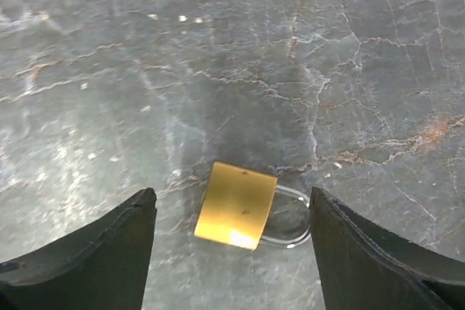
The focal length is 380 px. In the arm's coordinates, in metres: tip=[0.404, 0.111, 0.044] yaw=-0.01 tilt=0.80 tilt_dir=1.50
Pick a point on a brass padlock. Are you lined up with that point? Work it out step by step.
Brass padlock: at (241, 188)
Where the gripper would land, going straight down: (230, 185)
Offset right in the image ≈ 0.005 m
Offset up in the image ≈ -0.001 m
Image right, in the arm's axes = (cos(yaw), sin(yaw)) = (cos(-0.01), sin(-0.01)) = (1.000, -0.010)
Image up, in the arm's axes = (-sin(yaw), cos(yaw)) = (0.010, 1.000)
Move = offset right × image right + offset up × image up = 0.005 × (1.000, -0.010) + (-0.001) × (0.010, 1.000) = (0.005, -0.001) m
New position = tip + move = (0.404, 0.111) + (0.005, -0.001) = (0.409, 0.110) m
Distance to move = √(0.005² + (-0.001)²) = 0.005 m
Lined up (within 0.02 m)? 0.005 < 0.02, so yes
